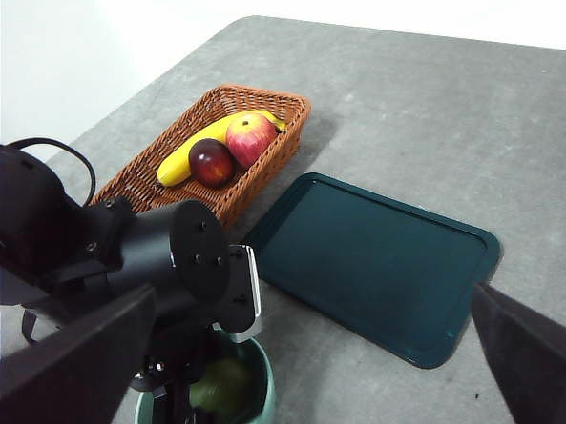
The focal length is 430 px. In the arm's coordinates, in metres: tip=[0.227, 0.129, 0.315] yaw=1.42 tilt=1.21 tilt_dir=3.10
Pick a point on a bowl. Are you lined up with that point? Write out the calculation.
Bowl: pixel (260, 386)
Where the gripper would land, going straight down: below the image
Offset right in the image ≈ -0.114 m
Offset up in the image ≈ 0.090 m
Image right, in the arm's axes = (cos(yaw), sin(yaw)) = (cos(1.42), sin(1.42)) = (0.150, 0.989)
Image up, in the arm's axes = (-sin(yaw), cos(yaw)) = (-0.989, 0.150)
Move = offset right * image right + offset up * image up = -0.114 * (0.150, 0.989) + 0.090 * (-0.989, 0.150) = (-0.106, -0.099) m
New position = tip + move = (0.227, 0.129) + (-0.106, -0.099) = (0.121, 0.030) m
Length of the move = sqrt((-0.106)^2 + (-0.099)^2) = 0.145 m
Lined up (within 0.02 m)? 0.145 >= 0.02, so no
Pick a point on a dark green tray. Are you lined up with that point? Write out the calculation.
Dark green tray: pixel (383, 261)
Where the gripper would land, going straight down: below the image
Offset right in the image ≈ 0.004 m
Offset up in the image ≈ 0.228 m
Image right, in the arm's axes = (cos(yaw), sin(yaw)) = (cos(1.42), sin(1.42)) = (0.150, 0.989)
Image up, in the arm's axes = (-sin(yaw), cos(yaw)) = (-0.989, 0.150)
Move = offset right * image right + offset up * image up = 0.004 * (0.150, 0.989) + 0.228 * (-0.989, 0.150) = (-0.225, 0.038) m
New position = tip + move = (0.227, 0.129) + (-0.225, 0.038) = (0.002, 0.167) m
Length of the move = sqrt((-0.225)^2 + 0.038^2) = 0.228 m
Lined up (within 0.02 m)? 0.228 >= 0.02, so no
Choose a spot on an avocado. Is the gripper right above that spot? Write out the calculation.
Avocado: pixel (224, 386)
Where the gripper would land, going straight down: below the image
Offset right in the image ≈ -0.135 m
Offset up in the image ≈ 0.083 m
Image right, in the arm's axes = (cos(yaw), sin(yaw)) = (cos(1.42), sin(1.42)) = (0.150, 0.989)
Image up, in the arm's axes = (-sin(yaw), cos(yaw)) = (-0.989, 0.150)
Move = offset right * image right + offset up * image up = -0.135 * (0.150, 0.989) + 0.083 * (-0.989, 0.150) = (-0.102, -0.121) m
New position = tip + move = (0.227, 0.129) + (-0.102, -0.121) = (0.125, 0.008) m
Length of the move = sqrt((-0.102)^2 + (-0.121)^2) = 0.158 m
Lined up (within 0.02 m)? 0.158 >= 0.02, so no
